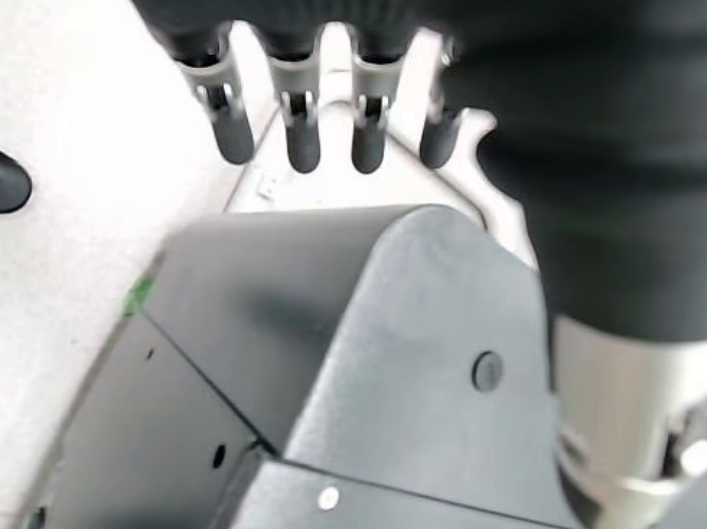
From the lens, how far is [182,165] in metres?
0.565

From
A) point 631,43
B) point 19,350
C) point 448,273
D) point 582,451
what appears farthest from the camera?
point 19,350

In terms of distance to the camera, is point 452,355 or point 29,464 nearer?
point 452,355

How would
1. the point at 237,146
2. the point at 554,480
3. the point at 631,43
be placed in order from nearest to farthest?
the point at 631,43 → the point at 237,146 → the point at 554,480

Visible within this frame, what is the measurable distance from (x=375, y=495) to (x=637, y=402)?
149 mm

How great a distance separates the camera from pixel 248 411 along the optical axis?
0.640 feet

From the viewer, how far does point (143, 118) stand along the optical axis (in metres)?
0.544

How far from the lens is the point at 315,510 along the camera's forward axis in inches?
6.83

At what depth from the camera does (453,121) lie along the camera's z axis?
6.01 inches

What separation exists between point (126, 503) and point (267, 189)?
405 mm

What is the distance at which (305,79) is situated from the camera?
0.479 feet

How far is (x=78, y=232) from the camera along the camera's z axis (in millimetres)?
509

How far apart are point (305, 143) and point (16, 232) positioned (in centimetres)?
45.8

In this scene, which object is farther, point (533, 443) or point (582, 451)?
point (533, 443)

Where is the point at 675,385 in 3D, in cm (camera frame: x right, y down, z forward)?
(4.6, 1.7, 6.3)

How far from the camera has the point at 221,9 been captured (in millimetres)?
78

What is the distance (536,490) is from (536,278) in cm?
12.1

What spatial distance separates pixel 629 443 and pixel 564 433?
1.1cm

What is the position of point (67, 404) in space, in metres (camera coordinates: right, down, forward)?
(-0.319, 0.157, 0.496)

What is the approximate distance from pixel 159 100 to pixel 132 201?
0.409ft

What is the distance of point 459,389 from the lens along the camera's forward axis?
21.0 centimetres

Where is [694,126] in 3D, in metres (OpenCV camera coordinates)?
(0.035, -0.014, 0.048)

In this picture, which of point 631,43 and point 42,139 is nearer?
point 631,43
